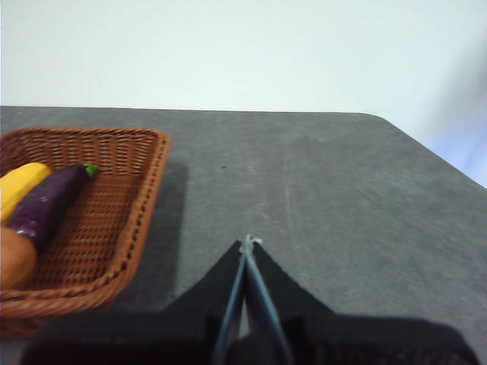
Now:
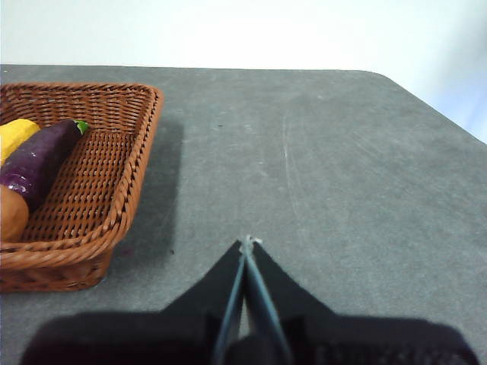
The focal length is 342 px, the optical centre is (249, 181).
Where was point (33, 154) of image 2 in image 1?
[44, 198]
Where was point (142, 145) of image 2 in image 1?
[149, 190]
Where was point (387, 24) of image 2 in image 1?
[384, 70]
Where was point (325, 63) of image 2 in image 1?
[325, 106]
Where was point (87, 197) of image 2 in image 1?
[93, 240]
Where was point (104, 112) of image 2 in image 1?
[113, 156]
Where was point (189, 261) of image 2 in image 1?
hidden
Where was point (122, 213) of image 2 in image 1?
[127, 260]
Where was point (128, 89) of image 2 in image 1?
[137, 134]
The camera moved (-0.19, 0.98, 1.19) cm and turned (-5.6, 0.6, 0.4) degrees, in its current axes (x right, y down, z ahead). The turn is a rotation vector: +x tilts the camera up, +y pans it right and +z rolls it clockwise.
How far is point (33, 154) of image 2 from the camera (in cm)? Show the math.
Match in image 1: (44, 198)
Lens distortion: small
Without the rotation = (44, 198) rotated by (5.6, -0.6, -0.4) degrees = (39, 166)
Shift in y = 166 - 154 = 12 px
Pixels from centre = 166 - 181 = -15 px
Depth = (focal length * move down - pixels from centre * move ahead) / shift = (342 * 0.98 - (-15) * 1.19) / 12 = (335.16 - (-17.85)) / 12 = 353.01 / 12 = 29.4 cm
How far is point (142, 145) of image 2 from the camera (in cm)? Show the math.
Match in image 1: (149, 190)
Lens distortion: small
Without the rotation = (149, 190) rotated by (5.6, -0.6, -0.4) degrees = (145, 157)
Shift in y = 157 - 145 = 12 px
Pixels from centre = 157 - 181 = -24 px
Depth = (focal length * move down - pixels from centre * move ahead) / shift = (342 * 0.98 - (-24) * 1.19) / 12 = (335.16 - (-28.56)) / 12 = 363.72 / 12 = 30.3 cm
